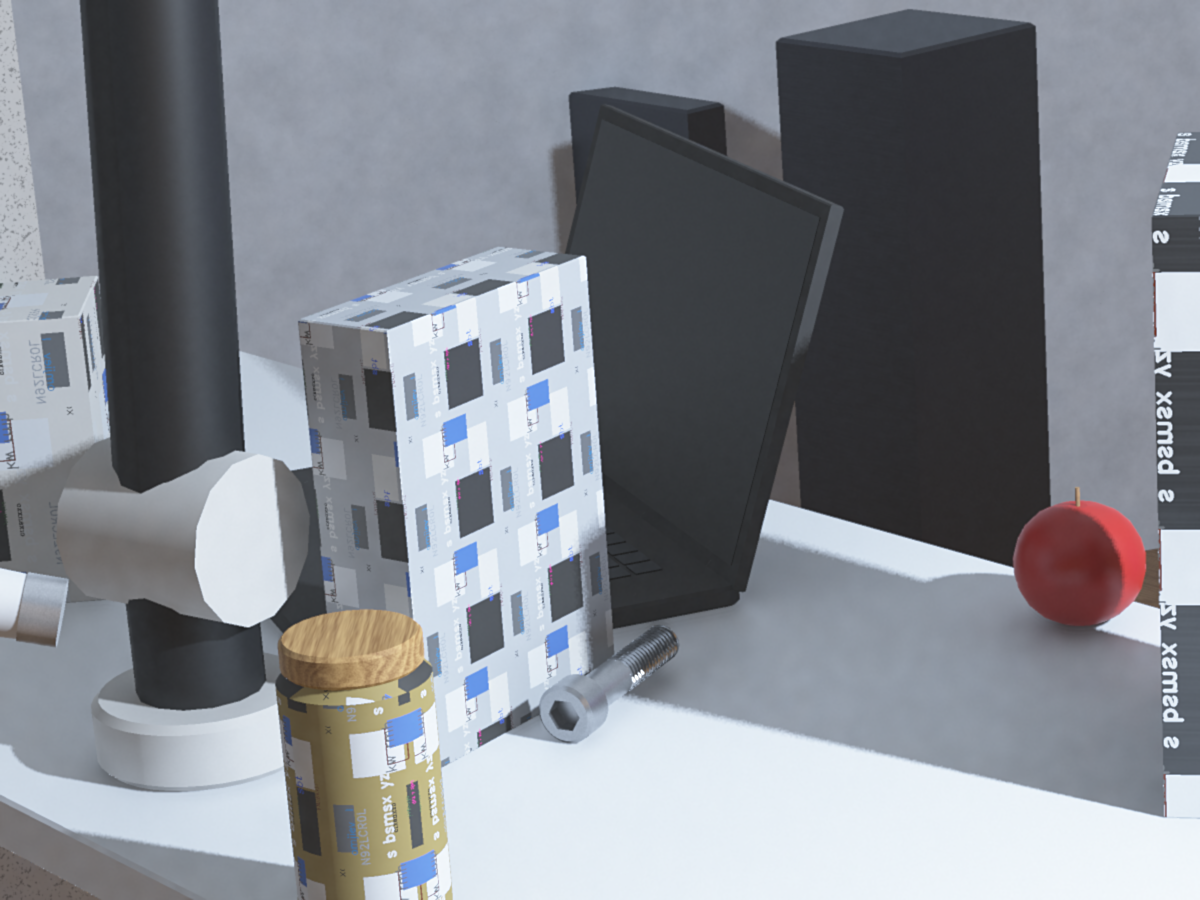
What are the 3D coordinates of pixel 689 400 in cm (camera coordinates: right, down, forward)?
(5.2, -2.9, 190.6)

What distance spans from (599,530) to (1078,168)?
106.33 inches

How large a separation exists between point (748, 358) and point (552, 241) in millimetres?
2298

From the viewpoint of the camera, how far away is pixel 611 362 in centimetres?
201.9

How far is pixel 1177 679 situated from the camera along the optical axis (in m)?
1.484

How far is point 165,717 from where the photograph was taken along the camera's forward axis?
162.0 centimetres

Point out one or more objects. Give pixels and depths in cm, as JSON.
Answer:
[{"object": "jar", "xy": [362, 759], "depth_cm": 140.4}]

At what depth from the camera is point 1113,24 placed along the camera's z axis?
167.69 inches

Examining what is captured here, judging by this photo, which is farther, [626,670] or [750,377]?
[750,377]

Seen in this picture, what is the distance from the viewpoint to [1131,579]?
5.668 feet

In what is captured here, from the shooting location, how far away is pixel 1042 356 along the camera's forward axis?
3365 mm

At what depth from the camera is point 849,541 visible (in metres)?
1.912

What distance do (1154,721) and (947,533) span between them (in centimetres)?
170.5

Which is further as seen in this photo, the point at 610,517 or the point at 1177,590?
the point at 610,517

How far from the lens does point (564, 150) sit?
409.9 centimetres

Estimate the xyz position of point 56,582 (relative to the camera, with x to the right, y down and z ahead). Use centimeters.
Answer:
(-23.2, 5.7, 140.0)

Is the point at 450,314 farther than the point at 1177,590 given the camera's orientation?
Yes

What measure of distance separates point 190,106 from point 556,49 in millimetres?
2530
